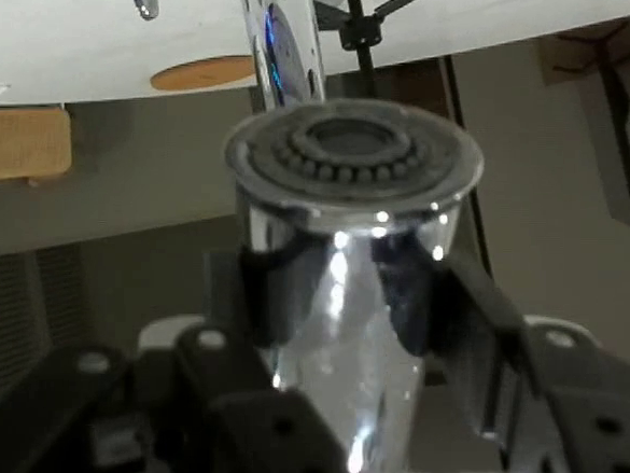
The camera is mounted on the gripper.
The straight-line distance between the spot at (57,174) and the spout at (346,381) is 10.8 feet.
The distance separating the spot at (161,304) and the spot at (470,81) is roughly 13.1 feet.
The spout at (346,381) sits 0.5 feet from the camera.
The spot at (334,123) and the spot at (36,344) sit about 24.1 feet from each other.
